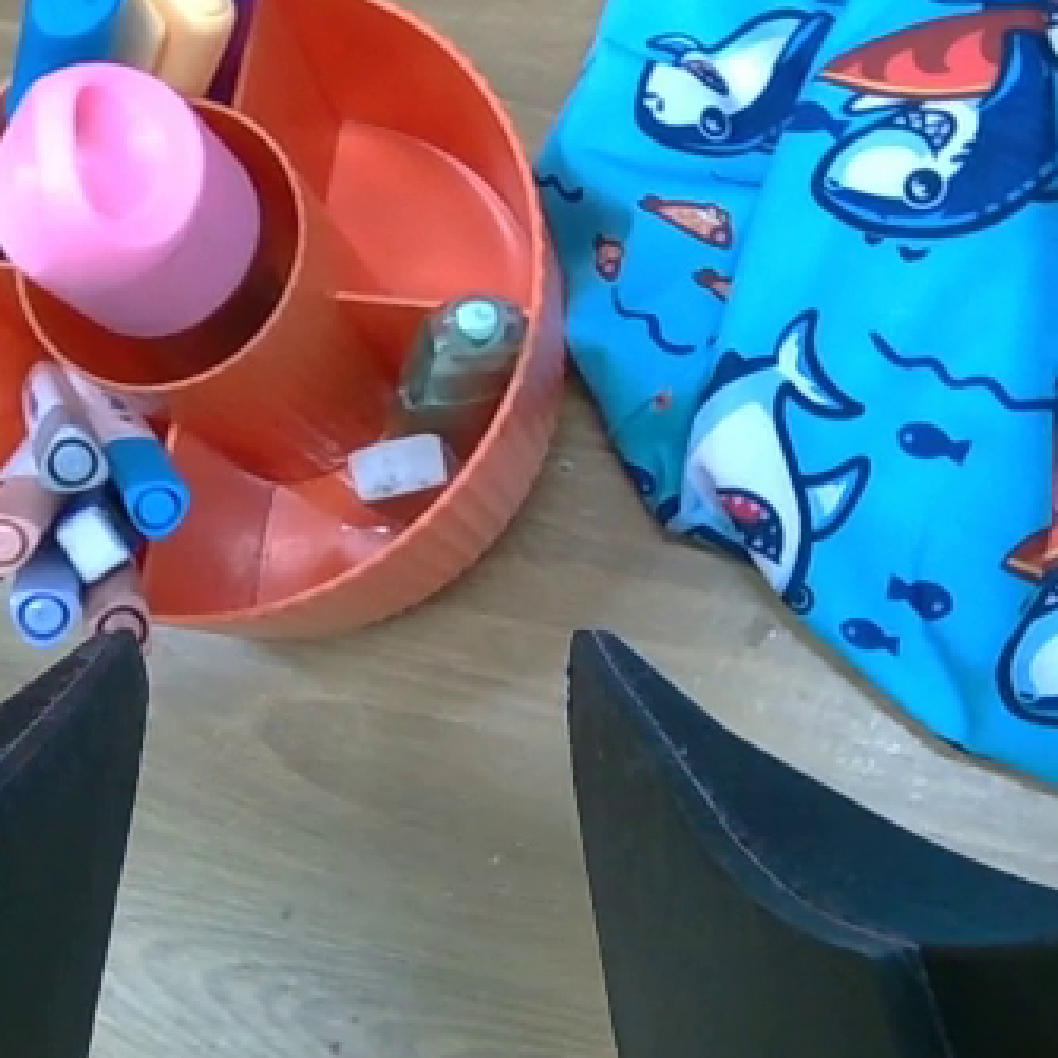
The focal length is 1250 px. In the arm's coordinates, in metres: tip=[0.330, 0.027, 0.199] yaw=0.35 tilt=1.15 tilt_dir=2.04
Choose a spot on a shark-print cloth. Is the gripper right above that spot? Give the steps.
Shark-print cloth: at (974, 166)
Where the gripper would land: (570, 753)
Offset right in the image ≈ 0.107 m
Offset up in the image ≈ 0.131 m
Image right, in the arm's axes = (cos(yaw), sin(yaw)) = (cos(0.35), sin(0.35)) = (0.939, 0.343)
Image up, in the arm's axes = (-sin(yaw), cos(yaw)) = (-0.343, 0.939)
Move = offset right × image right + offset up × image up = 0.107 × (0.939, 0.343) + 0.131 × (-0.343, 0.939) = (0.056, 0.160) m
Target = tip + move = (0.330, 0.027) + (0.056, 0.160) = (0.386, 0.187) m
Distance to move = √(0.056² + 0.160²) = 0.170 m
Lined up (within 0.02 m)? 0.170 ≥ 0.02, so no
